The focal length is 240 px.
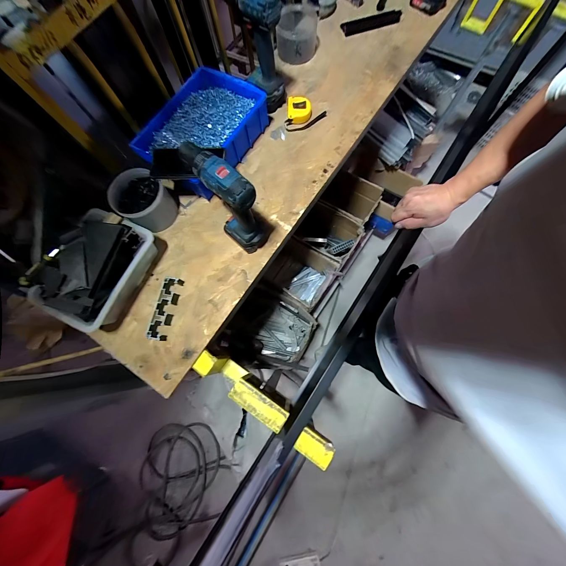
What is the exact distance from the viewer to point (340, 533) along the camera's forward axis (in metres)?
1.181

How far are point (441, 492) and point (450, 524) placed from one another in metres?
0.120

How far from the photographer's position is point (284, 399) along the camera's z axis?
57.7 centimetres

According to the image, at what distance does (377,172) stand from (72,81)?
1184 mm

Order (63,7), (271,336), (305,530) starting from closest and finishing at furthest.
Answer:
(63,7), (271,336), (305,530)

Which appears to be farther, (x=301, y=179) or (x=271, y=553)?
(x=271, y=553)

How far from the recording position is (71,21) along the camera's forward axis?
484 mm

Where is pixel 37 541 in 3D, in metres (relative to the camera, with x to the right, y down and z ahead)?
(-0.745, 0.785, 0.722)

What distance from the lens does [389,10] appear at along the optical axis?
729 millimetres

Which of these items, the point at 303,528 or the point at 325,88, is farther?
the point at 303,528

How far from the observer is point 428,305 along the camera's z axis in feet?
1.139

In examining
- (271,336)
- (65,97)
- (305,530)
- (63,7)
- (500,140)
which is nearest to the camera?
(500,140)

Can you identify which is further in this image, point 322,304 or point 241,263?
point 322,304

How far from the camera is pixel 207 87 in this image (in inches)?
24.49

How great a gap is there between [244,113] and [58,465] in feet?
5.160

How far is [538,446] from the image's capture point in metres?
0.153

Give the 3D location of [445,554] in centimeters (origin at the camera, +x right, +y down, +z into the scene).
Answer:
(76.7, 128.2, 112.6)

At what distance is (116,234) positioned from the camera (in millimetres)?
489

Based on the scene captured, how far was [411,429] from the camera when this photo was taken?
1272mm

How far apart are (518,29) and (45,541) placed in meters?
2.216

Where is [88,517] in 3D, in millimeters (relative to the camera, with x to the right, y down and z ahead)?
(-863, 1040, 1057)

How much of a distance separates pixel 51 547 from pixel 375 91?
1626mm

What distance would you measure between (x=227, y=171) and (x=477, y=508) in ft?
6.200
